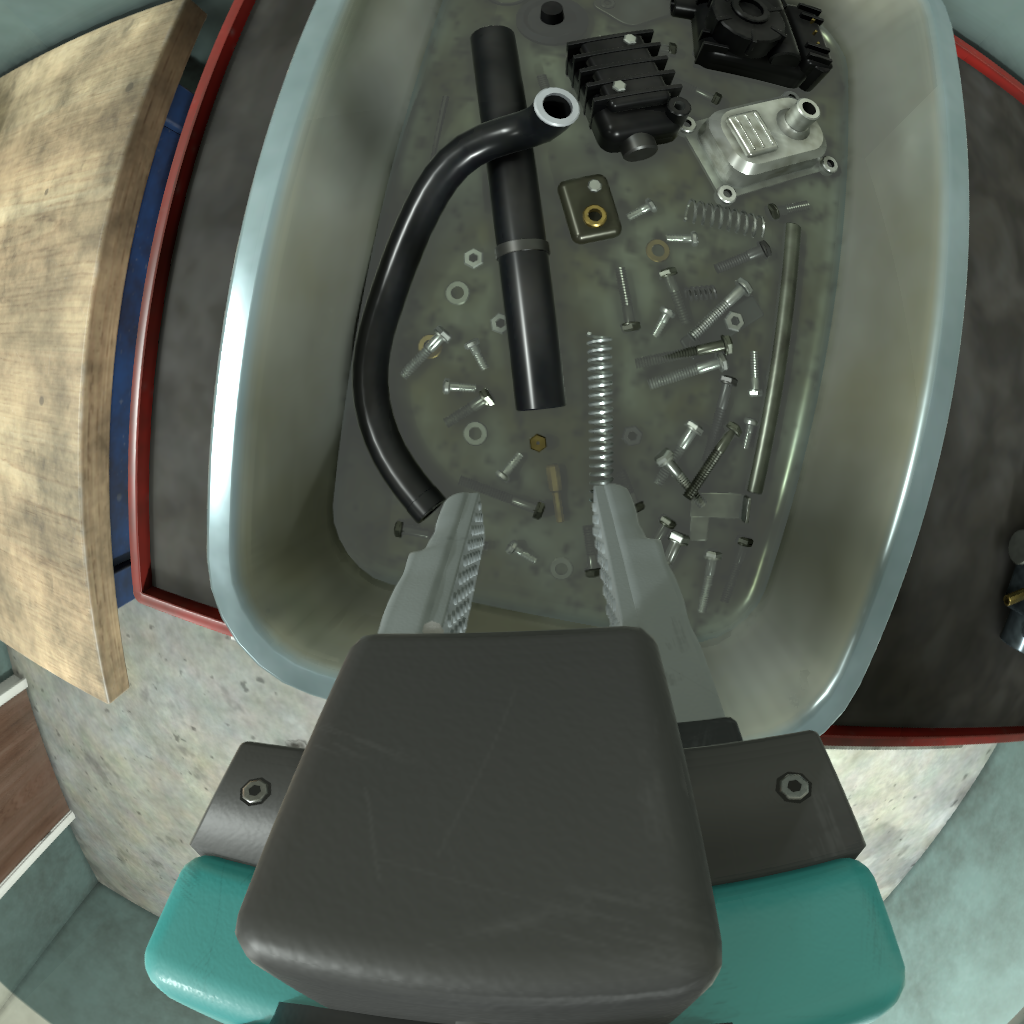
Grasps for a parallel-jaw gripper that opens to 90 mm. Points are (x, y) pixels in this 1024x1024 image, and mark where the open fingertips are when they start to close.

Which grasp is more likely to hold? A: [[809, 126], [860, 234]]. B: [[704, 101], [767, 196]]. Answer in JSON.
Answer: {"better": "B", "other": "slips"}

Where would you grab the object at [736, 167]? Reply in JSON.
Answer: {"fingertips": [[734, 89], [792, 193]]}

